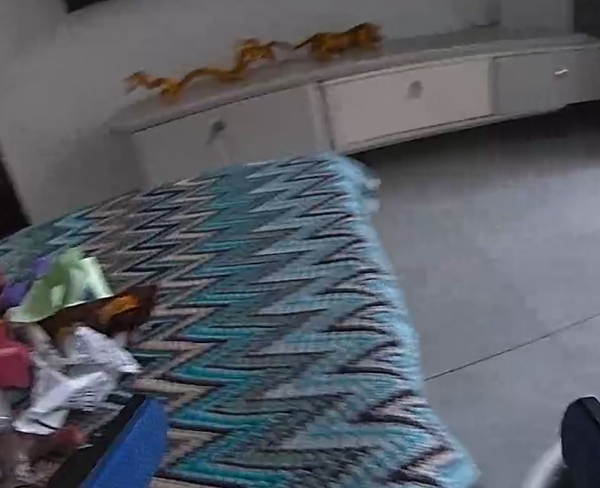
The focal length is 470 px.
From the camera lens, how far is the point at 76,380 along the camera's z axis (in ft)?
0.879

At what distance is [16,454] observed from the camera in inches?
10.35

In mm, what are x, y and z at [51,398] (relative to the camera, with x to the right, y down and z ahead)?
(-155, 91, 251)

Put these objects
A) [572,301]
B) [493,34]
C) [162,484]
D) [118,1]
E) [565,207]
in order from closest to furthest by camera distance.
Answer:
[162,484] < [572,301] < [565,207] < [118,1] < [493,34]

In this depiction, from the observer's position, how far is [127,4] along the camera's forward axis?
4.591ft

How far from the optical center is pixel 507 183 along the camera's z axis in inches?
53.58

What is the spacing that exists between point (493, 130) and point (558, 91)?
31.8cm

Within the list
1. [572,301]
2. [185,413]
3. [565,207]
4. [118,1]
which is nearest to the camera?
[185,413]

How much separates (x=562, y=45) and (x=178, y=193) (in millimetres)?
1502

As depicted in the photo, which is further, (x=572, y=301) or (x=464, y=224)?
(x=464, y=224)

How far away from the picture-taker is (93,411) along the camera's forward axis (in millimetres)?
286

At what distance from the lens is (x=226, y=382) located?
287 millimetres

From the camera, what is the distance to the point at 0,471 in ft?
0.823

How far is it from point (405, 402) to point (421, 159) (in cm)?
146.2

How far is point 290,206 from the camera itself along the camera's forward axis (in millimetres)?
466

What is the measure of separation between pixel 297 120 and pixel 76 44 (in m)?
0.857

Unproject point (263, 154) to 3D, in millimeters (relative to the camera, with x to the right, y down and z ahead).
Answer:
(-118, -279, 1469)

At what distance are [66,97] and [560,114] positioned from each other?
1939 mm

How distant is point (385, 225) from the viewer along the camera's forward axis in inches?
50.81

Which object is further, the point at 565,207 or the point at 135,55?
the point at 135,55

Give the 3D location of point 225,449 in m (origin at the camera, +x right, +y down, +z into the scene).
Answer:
(-0.043, 0.111, 0.241)

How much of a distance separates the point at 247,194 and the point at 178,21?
123.6cm
